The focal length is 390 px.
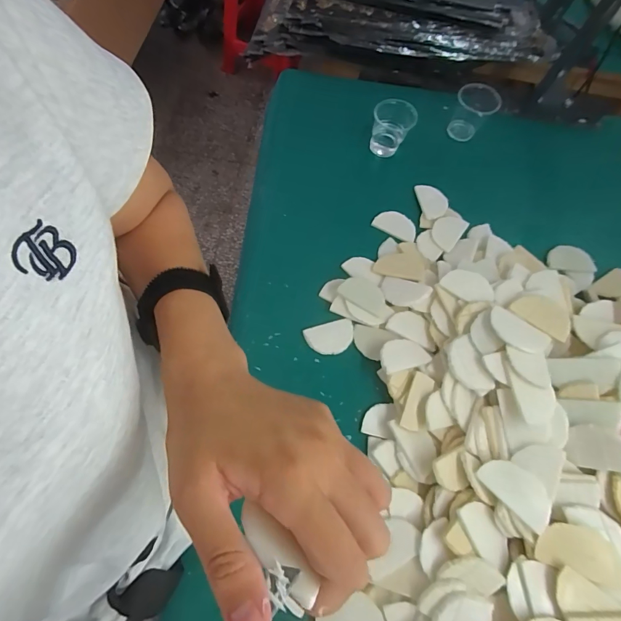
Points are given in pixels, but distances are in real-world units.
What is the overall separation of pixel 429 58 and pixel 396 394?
1.995ft

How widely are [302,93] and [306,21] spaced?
0.492 feet

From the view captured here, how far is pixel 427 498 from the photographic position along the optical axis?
1.507 ft

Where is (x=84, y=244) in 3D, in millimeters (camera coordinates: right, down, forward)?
(-96, -28, 154)

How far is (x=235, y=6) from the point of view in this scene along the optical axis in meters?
1.434

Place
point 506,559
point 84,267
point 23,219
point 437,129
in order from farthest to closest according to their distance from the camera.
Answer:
point 437,129, point 506,559, point 84,267, point 23,219

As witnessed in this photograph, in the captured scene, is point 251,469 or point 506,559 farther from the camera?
point 506,559

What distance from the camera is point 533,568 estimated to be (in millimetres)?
416

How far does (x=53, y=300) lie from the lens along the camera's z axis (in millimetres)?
146

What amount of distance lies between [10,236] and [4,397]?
0.193 ft

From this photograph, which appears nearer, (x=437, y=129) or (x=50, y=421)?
(x=50, y=421)

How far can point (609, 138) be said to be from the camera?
711 millimetres

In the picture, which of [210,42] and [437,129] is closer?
[437,129]

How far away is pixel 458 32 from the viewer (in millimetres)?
718

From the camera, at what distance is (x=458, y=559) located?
0.424 m

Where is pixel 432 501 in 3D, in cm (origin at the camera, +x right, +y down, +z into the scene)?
(13.0, 20.5, 45.6)

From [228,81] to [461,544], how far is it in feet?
5.971

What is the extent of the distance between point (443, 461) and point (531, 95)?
65.1 centimetres

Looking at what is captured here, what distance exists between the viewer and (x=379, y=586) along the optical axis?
1.431 ft

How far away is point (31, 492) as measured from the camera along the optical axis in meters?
0.152

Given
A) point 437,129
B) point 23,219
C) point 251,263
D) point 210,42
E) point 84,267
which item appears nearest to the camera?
point 23,219

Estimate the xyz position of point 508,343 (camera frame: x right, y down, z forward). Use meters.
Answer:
(0.226, 0.035, 0.474)

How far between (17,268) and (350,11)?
82.7cm
